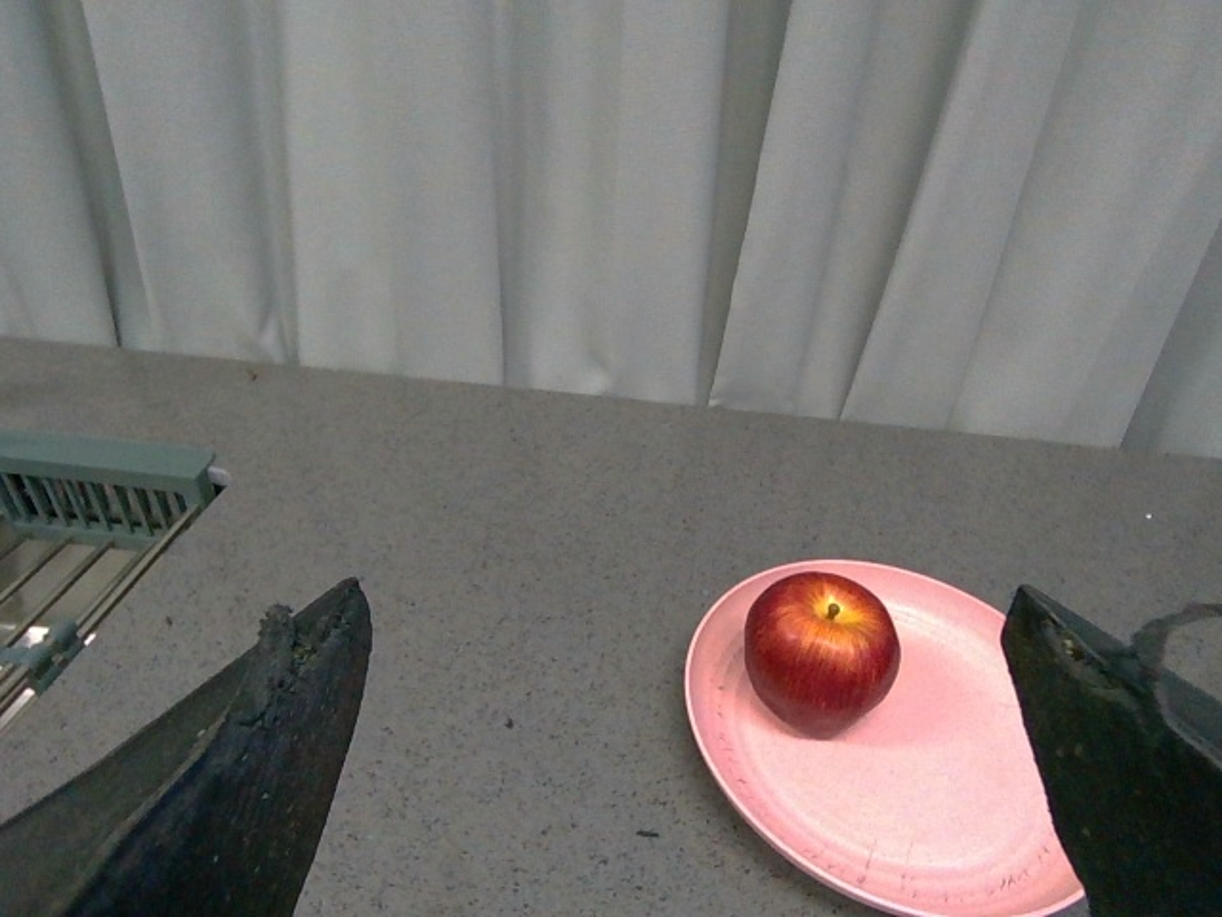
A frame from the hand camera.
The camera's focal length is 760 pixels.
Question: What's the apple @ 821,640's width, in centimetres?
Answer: 7.9 centimetres

